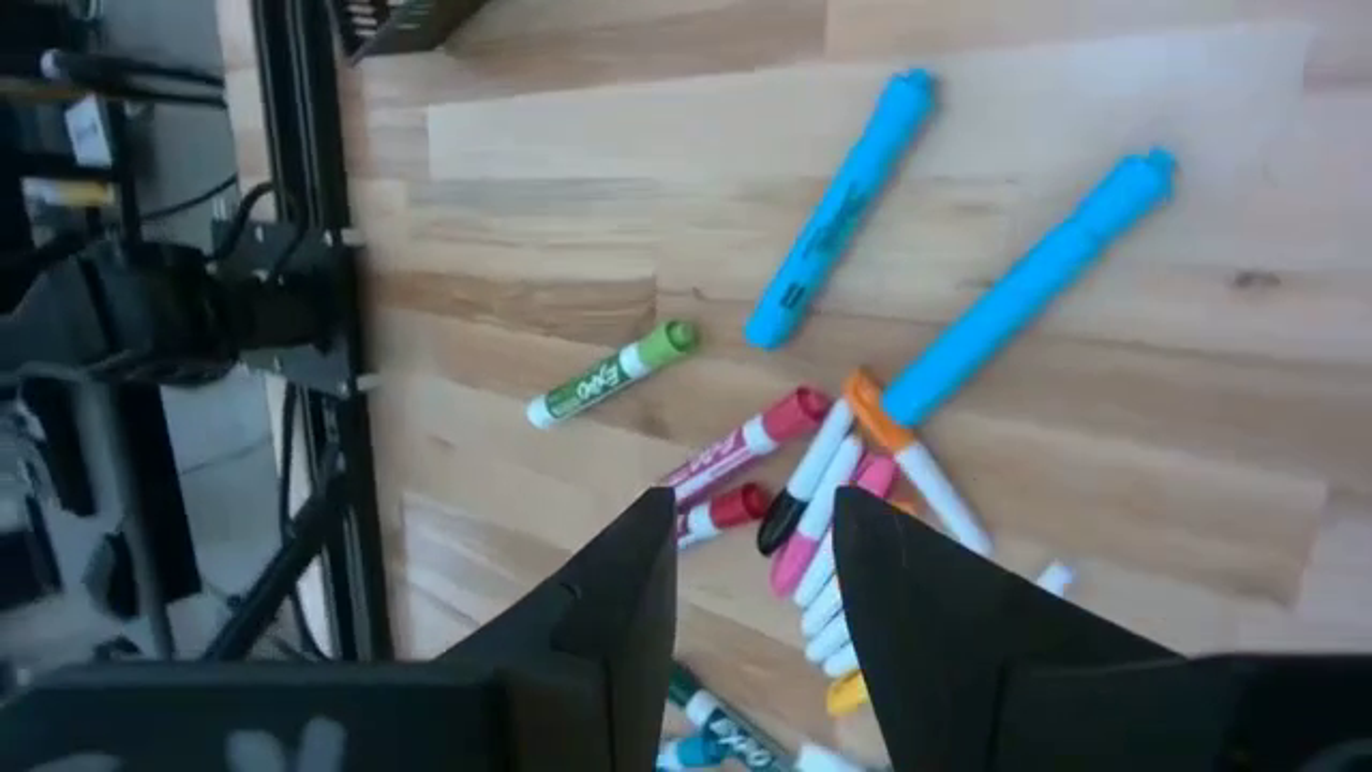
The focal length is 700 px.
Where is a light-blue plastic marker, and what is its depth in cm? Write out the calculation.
Location: (907, 97)
Edges: (760, 347), (925, 71)
Apparent size = √((925 - 760)² + (347 - 71)²) = 322 px
Real size ≈ 12.0 cm
Distance from the camera = focal length × real size / apparent size = 700 × 12.0 / 322 = 26.1 cm
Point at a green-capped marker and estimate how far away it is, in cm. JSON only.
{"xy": [674, 339], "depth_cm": 32.9}
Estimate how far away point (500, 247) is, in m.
0.411
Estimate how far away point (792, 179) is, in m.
0.292
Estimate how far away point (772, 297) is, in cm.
28.8
